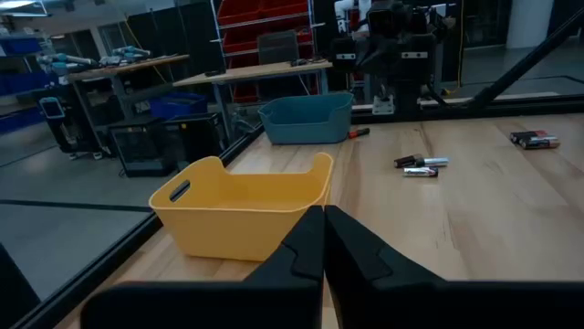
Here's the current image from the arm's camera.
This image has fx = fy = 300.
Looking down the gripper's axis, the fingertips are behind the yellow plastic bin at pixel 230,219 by 169 millimeters.
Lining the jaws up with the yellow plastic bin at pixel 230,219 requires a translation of 76 millimeters to the left and 98 millimeters down.
